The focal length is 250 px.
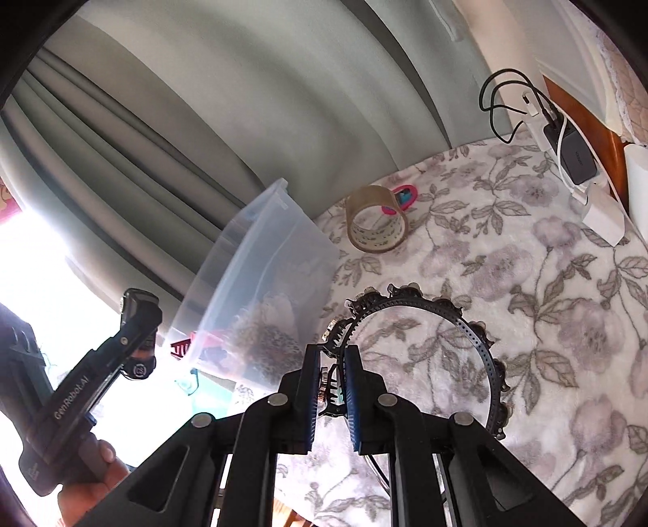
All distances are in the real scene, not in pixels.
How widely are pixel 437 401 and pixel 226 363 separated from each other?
8.83 inches

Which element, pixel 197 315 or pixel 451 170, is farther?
pixel 197 315

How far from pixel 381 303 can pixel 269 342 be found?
20.7 centimetres

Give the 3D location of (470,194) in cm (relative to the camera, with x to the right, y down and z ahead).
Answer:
(20.2, -12.9, 29.5)

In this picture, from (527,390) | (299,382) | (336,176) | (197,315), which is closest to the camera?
(299,382)

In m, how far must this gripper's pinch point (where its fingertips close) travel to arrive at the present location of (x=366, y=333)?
0.178

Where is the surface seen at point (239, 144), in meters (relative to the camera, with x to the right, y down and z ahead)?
(-0.176, -0.280, 0.417)

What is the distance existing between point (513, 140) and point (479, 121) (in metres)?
0.067

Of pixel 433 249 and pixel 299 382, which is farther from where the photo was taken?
pixel 433 249

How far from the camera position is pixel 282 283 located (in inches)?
12.98

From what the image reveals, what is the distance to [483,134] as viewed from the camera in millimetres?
312

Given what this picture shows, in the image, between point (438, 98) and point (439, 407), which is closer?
point (439, 407)

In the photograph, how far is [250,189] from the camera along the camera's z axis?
21.11 inches

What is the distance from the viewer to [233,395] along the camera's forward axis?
1.384ft

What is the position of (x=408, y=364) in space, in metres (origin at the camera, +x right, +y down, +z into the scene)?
(0.083, 0.081, 0.237)

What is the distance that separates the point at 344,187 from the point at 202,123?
0.338 m

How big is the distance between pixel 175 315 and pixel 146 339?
294 millimetres

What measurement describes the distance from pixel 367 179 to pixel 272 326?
34.5cm

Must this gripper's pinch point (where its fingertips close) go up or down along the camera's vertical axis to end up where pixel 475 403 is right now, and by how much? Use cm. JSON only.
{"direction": "down", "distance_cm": 6.4}

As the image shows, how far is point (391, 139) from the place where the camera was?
0.363m

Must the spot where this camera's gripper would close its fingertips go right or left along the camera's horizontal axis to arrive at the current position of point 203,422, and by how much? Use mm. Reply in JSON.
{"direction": "left", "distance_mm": 40}

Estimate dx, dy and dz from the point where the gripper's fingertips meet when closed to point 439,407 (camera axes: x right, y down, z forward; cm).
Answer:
(9.9, 7.3, 6.0)

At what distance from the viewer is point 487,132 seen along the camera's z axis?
30.7 centimetres

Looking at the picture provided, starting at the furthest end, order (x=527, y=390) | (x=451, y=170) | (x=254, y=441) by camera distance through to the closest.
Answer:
(x=451, y=170) > (x=527, y=390) > (x=254, y=441)

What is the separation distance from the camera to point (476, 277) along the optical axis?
0.233 meters

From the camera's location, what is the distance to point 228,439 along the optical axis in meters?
0.062

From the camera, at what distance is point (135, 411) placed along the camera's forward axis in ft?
1.159
